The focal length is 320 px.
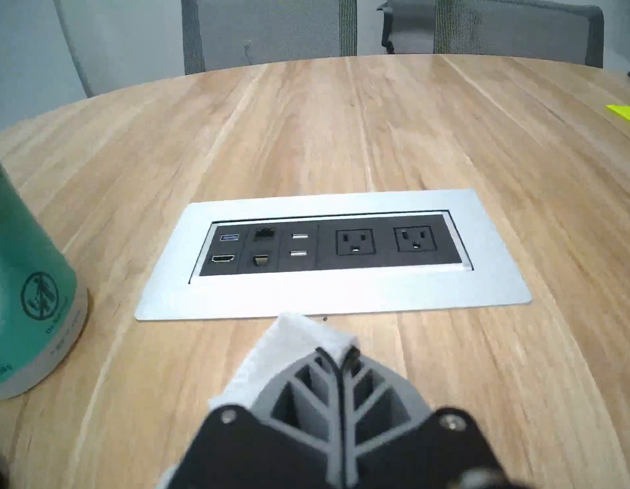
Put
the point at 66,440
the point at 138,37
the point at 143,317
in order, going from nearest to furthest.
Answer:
the point at 66,440, the point at 143,317, the point at 138,37

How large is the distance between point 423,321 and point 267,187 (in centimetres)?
18.4

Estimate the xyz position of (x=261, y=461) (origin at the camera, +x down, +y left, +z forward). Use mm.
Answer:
(44, 11, 60)

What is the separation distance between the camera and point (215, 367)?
0.547 ft

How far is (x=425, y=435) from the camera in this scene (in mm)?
65

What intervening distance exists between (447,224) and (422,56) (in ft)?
1.780

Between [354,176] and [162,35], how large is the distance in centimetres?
246.0

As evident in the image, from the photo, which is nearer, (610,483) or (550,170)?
(610,483)

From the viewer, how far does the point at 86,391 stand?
0.529 feet

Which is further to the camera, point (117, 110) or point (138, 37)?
point (138, 37)

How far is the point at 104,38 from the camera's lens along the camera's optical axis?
2.003 meters

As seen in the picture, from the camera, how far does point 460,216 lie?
9.36 inches

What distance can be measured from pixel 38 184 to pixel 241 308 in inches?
14.19

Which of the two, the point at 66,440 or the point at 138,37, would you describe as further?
the point at 138,37

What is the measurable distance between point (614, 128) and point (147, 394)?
58.0 centimetres

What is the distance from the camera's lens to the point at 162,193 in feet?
0.988

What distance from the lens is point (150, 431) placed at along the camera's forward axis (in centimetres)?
14.4

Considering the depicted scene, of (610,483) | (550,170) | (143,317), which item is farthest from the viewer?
(550,170)

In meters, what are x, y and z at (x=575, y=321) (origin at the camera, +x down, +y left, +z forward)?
(0.044, -0.153, 0.162)

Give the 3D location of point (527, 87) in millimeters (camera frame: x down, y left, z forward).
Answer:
(-258, -339, 462)

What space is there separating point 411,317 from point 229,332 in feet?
0.348

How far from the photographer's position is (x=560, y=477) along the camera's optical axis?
0.106 meters

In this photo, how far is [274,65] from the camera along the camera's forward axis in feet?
2.041
